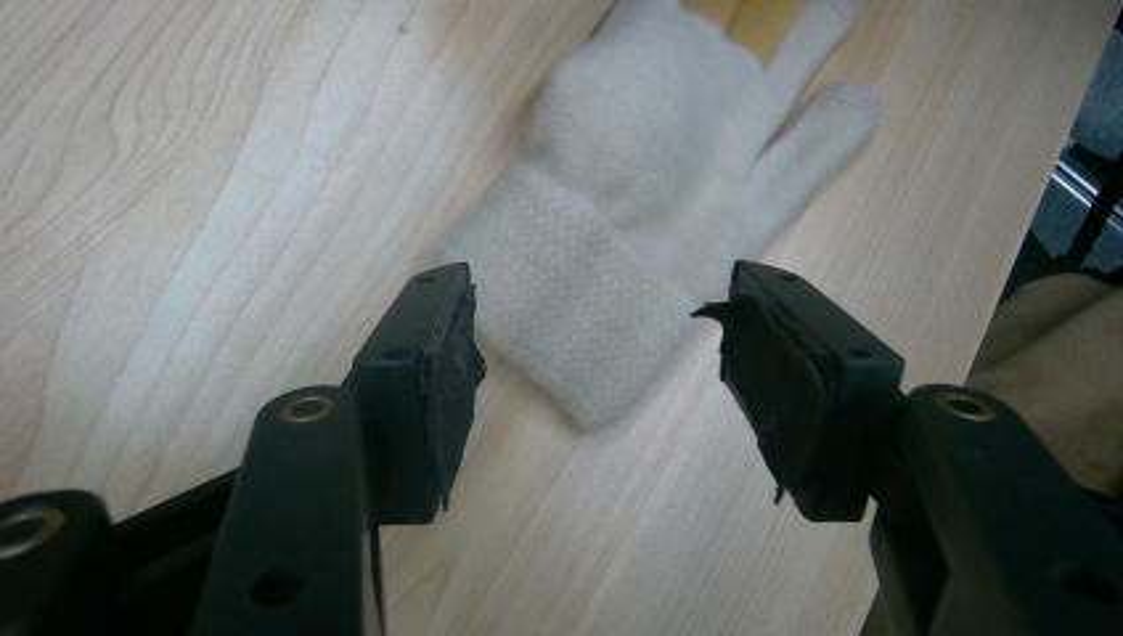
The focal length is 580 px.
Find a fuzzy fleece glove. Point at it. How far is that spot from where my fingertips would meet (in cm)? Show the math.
Where the fingertips would meet: pixel (613, 328), depth ≈ 11.2 cm
Fuzzy fleece glove: pixel (668, 173), depth ≈ 17.8 cm
Forward = object depth - fingertip depth = 17.8 - 11.2 = 6.6 cm
Right of the fingertips ≈ 2.3 cm
Down from the fingertips ≈ -4.7 cm
Total distance = √(forward² + right² + down²) = √(6.6² + 2.3² + (-4.7)²) = 8.4 cm
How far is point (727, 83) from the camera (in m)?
0.196
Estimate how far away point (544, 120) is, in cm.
16.6
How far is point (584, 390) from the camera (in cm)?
16.8
